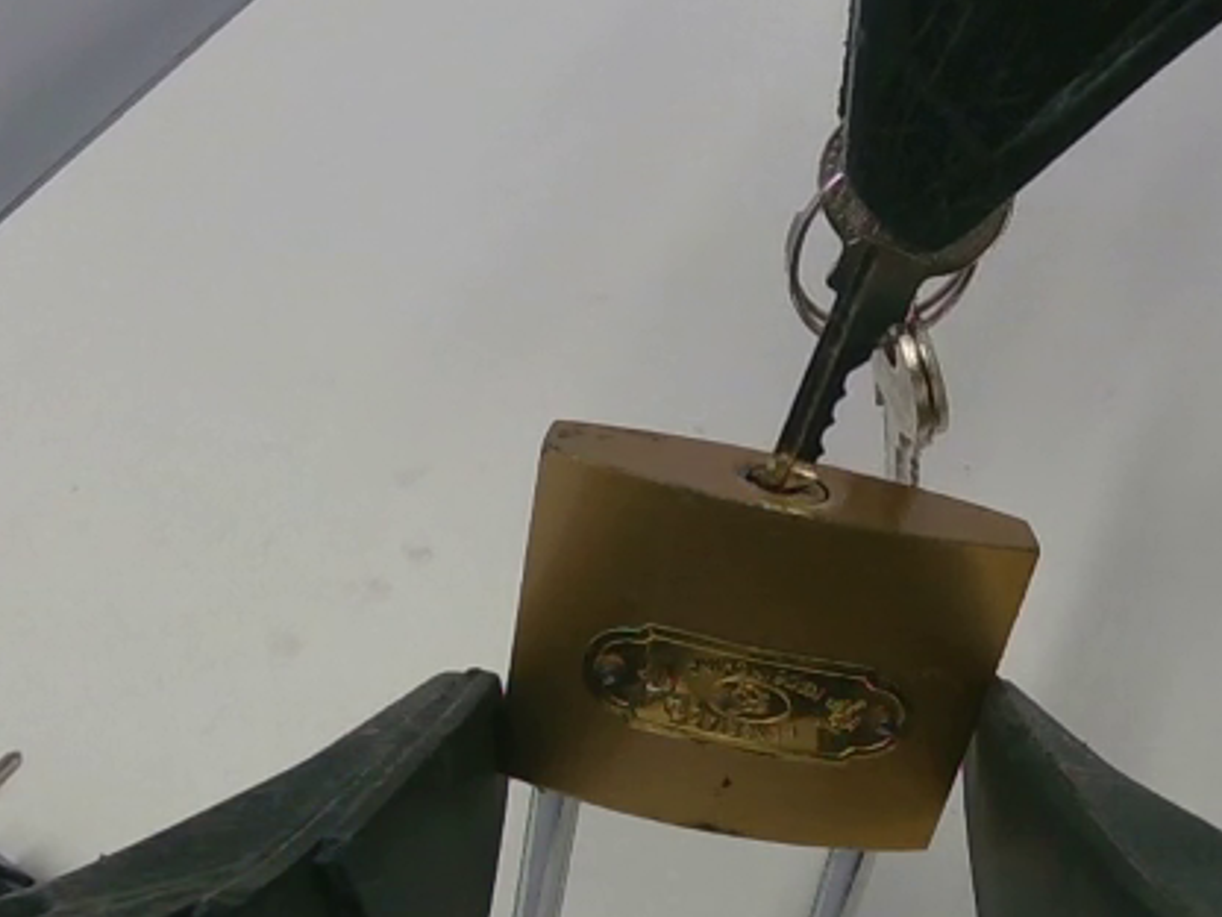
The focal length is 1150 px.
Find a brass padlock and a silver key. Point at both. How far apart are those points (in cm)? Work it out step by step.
Brass padlock: at (747, 659), depth ≈ 13.0 cm
Silver key: at (906, 351), depth ≈ 12.6 cm
Difference across the image ≈ 3.8 cm
Depth difference = 13.0 - 12.6 = 0.4 cm
Straight-line distance = sqrt(difference across the image^2 + depth difference^2) = sqrt(3.8^2 + 0.4^2) = 3.8 cm
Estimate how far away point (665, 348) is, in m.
0.38
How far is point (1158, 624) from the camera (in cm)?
31.1
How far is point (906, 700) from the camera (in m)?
0.13
